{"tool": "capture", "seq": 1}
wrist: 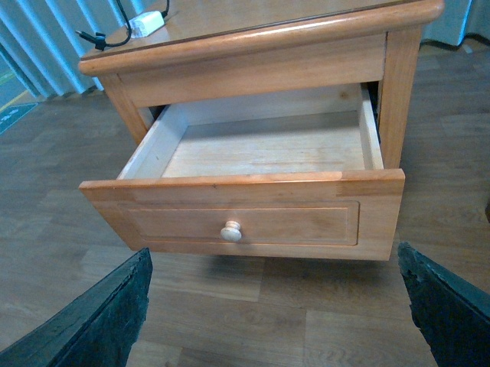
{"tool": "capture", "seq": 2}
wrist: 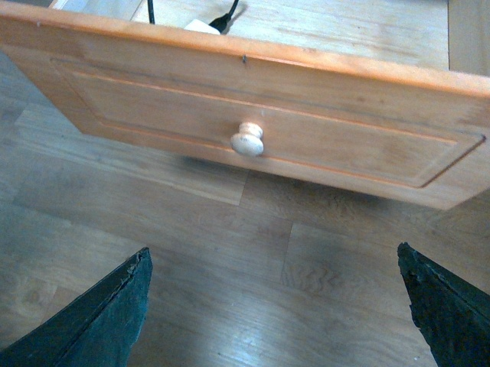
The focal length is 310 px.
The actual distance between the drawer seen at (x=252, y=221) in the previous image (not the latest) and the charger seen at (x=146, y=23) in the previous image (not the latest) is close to 35.8 centimetres.
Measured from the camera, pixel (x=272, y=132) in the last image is 22.6 centimetres away.
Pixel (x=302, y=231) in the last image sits 54.1 centimetres from the camera.
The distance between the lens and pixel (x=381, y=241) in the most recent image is 53.0 centimetres.
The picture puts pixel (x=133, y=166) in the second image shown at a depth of 60.4 centimetres.
